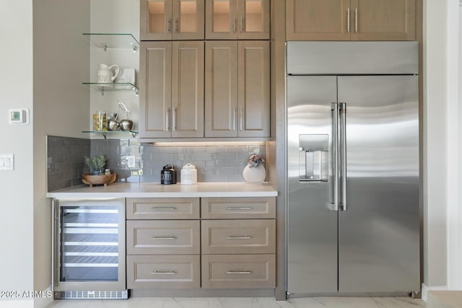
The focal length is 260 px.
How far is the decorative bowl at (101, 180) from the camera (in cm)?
248.8
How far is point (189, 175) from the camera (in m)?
2.66
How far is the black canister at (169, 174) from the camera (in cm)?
268.4
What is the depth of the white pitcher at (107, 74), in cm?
258.4
